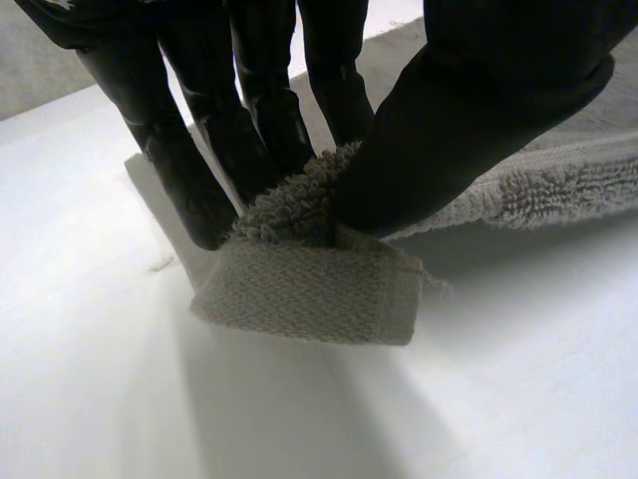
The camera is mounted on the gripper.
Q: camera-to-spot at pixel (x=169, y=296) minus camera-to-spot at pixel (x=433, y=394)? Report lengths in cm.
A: approximately 7.0 cm
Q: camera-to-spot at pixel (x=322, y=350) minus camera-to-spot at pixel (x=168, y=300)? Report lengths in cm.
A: approximately -4.4 cm
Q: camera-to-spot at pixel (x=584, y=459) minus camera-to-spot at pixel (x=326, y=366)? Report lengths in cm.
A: approximately -4.3 cm
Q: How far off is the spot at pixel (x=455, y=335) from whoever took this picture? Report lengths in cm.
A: approximately 18.8 cm
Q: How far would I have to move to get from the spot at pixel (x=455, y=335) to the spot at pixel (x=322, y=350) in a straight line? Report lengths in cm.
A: approximately 6.5 cm
